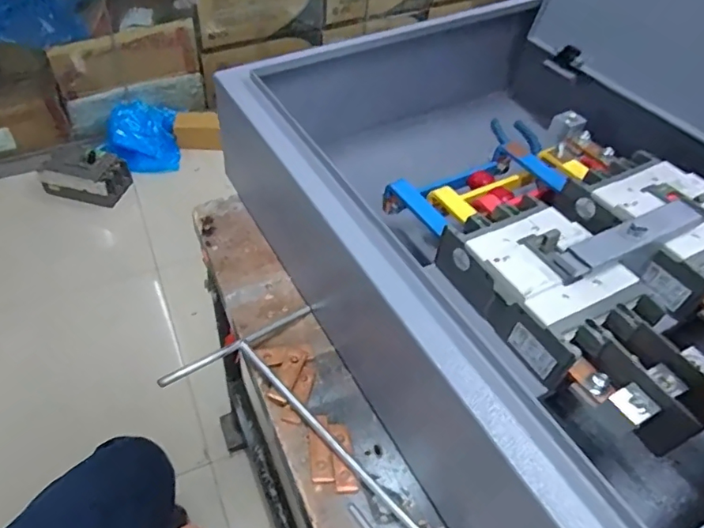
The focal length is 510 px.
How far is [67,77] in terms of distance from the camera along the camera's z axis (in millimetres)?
1521

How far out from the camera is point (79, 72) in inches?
60.14

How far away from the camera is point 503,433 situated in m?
0.324

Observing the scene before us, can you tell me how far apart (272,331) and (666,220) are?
1.247ft

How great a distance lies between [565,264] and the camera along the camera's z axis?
1.525 ft

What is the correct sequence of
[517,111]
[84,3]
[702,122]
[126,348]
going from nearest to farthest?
1. [702,122]
2. [517,111]
3. [126,348]
4. [84,3]

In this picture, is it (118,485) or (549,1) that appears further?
(549,1)

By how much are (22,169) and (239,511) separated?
1.271 m

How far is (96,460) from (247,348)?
295 mm

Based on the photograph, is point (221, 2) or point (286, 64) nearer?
point (286, 64)

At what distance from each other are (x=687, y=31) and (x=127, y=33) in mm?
1462

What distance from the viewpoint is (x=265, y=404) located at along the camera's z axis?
47.8 cm

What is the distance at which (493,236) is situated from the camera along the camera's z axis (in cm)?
49.3

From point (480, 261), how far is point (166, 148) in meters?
1.441

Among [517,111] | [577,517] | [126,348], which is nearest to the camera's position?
[577,517]

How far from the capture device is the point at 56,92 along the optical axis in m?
1.515

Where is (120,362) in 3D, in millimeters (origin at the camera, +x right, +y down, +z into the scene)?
(-651, 276, 1354)

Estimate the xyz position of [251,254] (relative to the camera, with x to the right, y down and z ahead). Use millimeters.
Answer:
(-122, -10, 594)

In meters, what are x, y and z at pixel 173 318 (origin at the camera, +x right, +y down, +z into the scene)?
(-0.505, 0.155, 1.378)

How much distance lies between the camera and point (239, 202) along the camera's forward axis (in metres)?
0.647

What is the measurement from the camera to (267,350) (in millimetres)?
509

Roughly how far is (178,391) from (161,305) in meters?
0.247
